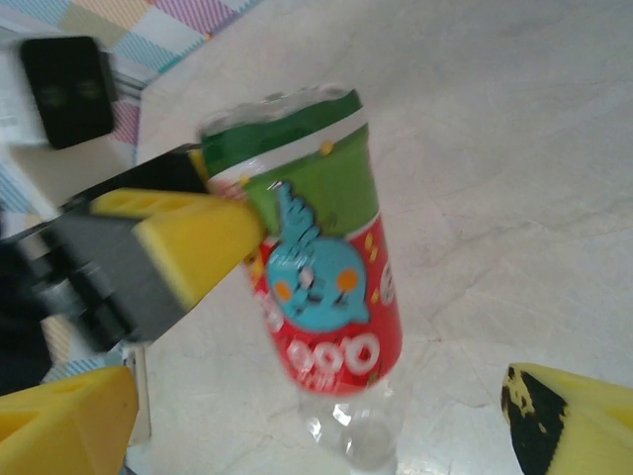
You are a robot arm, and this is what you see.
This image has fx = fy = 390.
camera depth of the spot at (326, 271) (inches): 5.5
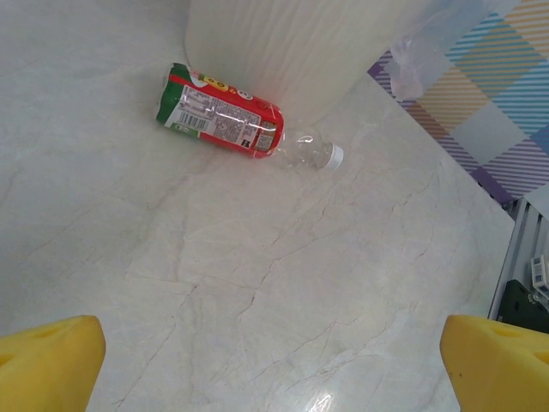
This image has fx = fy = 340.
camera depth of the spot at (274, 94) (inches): 14.7
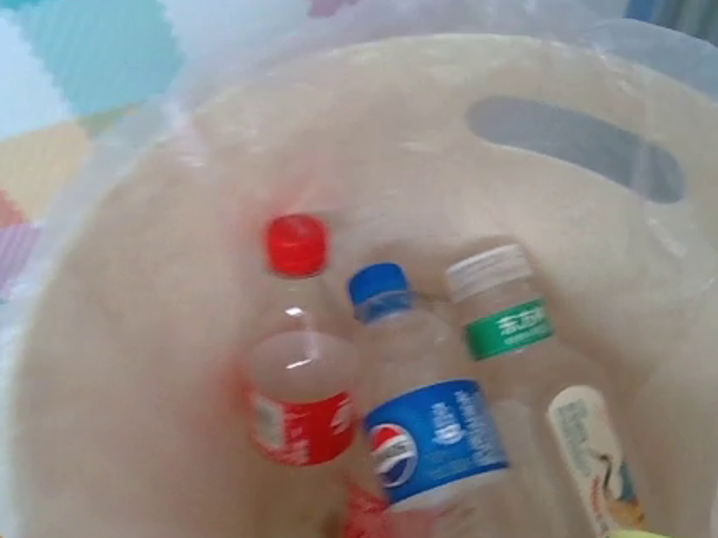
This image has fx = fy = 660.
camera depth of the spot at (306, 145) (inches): 11.1
